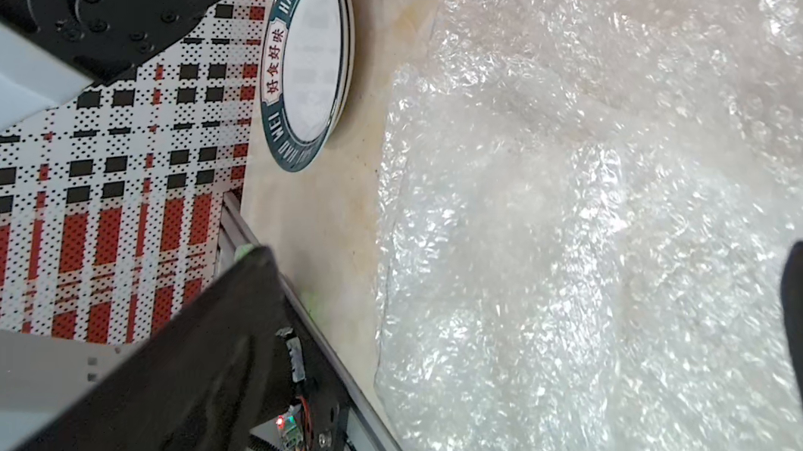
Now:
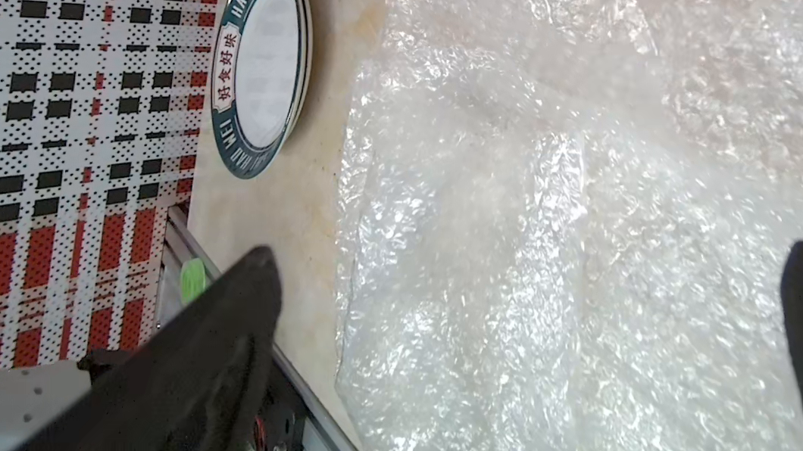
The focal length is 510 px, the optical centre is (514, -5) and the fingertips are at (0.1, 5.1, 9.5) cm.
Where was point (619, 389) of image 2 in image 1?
[664, 417]
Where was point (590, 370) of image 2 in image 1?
[633, 394]
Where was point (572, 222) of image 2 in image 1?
[611, 234]
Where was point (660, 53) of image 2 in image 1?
[723, 59]
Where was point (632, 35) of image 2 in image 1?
[694, 40]
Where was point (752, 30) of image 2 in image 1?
out of view
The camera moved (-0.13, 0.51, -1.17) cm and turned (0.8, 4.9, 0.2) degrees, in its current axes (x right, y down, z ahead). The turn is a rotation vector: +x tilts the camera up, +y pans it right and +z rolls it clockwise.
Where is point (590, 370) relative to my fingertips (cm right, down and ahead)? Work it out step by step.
In image 1: (633, 394)
Lens distortion: small
With the camera's turn undone = (633, 394) rotated by (-0.8, -4.9, -0.2) degrees = (590, 399)
Disparity in y = 399 - 370 = 29 px
Pixels from centre = 399 - (-5) = 404 px
Depth = (focal length · move down - pixels from centre · move ahead) / disparity = (510 · 0.51 - 404 · (-1.17)) / 29 = (260.1 - (-472.68)) / 29 = 732.78 / 29 = 25.3 cm
Right of the camera ≈ 3.7 cm
Down from the camera ≈ 17.4 cm
From the fingertips = (right, down, depth) - fingertips = (3.7, 17.4, 25.3) - (0.1, 5.1, 9.5) = (3.6, 12.3, 15.8) cm
Would closing now pinch that exact spot? no
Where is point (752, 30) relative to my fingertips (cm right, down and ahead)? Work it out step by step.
In image 1: out of view, so can't triangulate
Estimated depth ≈ 21.5 cm
Right of the camera = (x - centre x) · depth / focal length = (752 - 514) · 21.5 / 510 = 10.0 cm
Down from the camera = (y - centre y) · depth / focal length = (30 - (-5)) · 21.5 / 510 = 1.5 cm
From the fingertips = (right, down, depth) - fingertips = (10.0, 1.5, 21.5) - (0.1, 5.1, 9.5) = (9.9, -3.6, 12.0) cm
Would closing now pinch that exact spot? no
